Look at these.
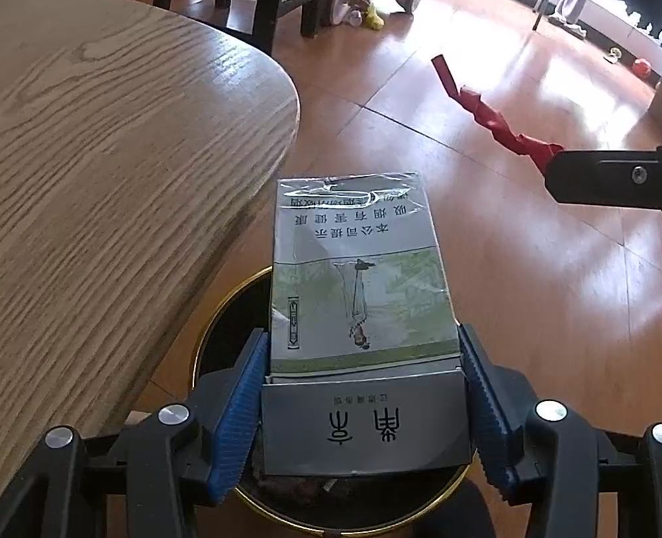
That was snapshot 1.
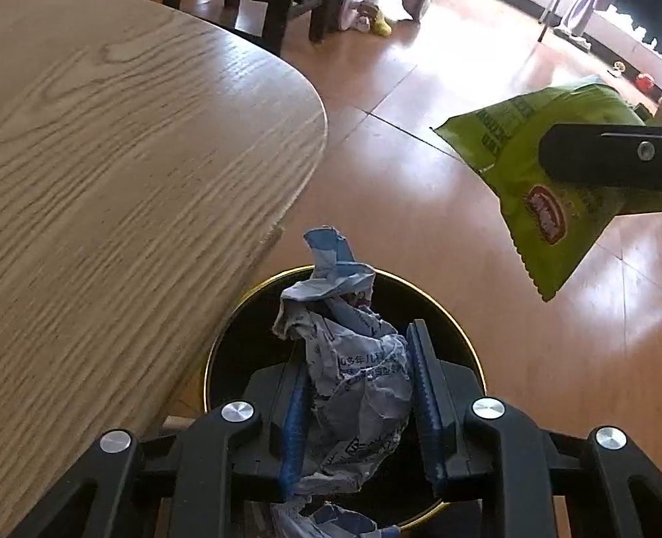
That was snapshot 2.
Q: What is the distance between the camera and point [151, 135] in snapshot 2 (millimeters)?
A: 169 mm
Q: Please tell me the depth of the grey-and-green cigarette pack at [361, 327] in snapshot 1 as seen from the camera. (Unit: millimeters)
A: 119 mm
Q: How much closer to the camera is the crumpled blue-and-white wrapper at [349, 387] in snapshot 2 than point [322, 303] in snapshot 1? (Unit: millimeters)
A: 25 mm
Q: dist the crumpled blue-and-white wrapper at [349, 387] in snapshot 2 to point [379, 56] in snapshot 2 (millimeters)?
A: 1333 mm
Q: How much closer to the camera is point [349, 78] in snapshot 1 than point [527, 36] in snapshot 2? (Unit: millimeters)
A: 847 mm
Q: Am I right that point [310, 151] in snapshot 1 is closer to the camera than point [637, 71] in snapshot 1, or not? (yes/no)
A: yes
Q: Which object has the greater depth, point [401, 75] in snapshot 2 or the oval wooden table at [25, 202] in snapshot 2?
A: point [401, 75] in snapshot 2
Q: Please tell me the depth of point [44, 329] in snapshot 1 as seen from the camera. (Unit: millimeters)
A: 108 mm
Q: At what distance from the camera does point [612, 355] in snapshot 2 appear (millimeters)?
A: 726 mm
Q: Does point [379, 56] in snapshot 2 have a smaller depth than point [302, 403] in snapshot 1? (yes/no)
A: no
